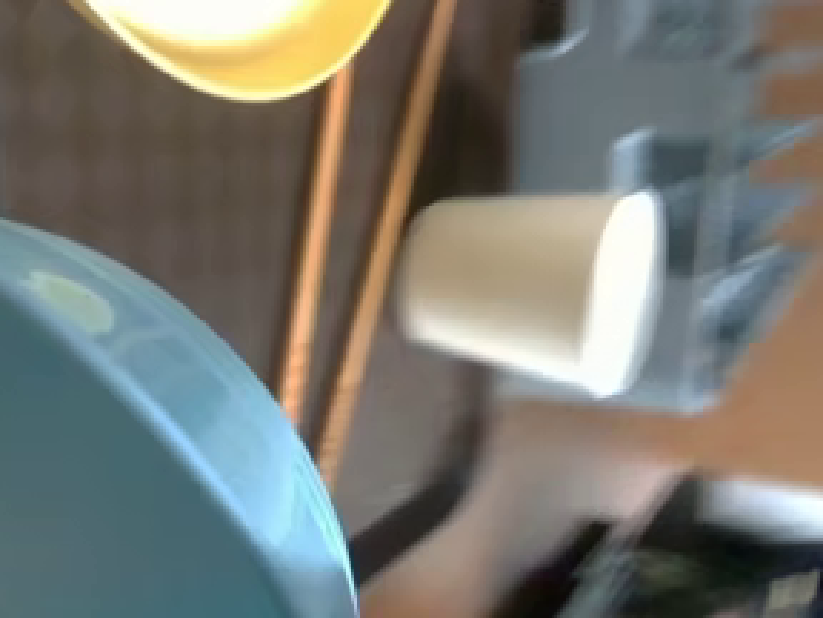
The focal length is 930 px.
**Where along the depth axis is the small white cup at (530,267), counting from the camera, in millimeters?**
Approximately 330 mm.

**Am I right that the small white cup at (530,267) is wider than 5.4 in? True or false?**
False

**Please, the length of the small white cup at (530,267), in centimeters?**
Estimated 10.4 cm.

